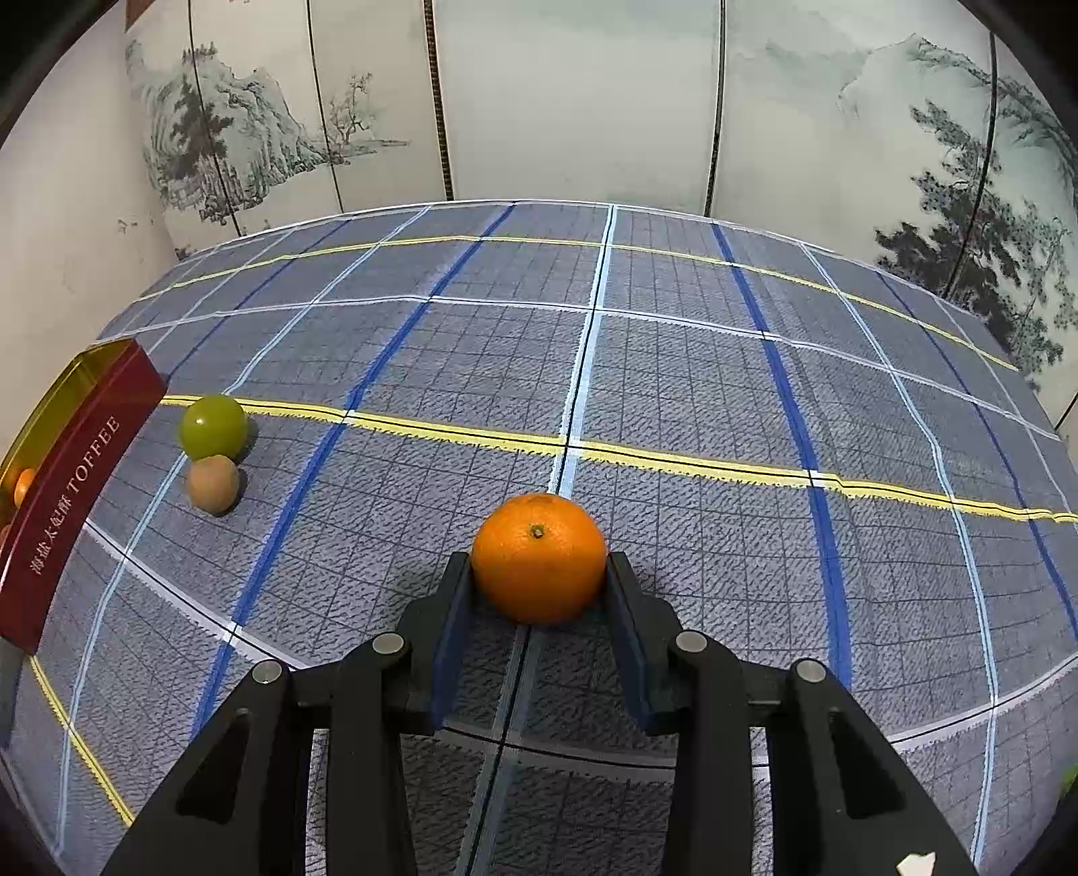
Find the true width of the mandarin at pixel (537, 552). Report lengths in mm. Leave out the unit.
37

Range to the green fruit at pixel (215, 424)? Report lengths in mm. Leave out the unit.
146

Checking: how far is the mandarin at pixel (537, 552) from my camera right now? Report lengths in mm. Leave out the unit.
106

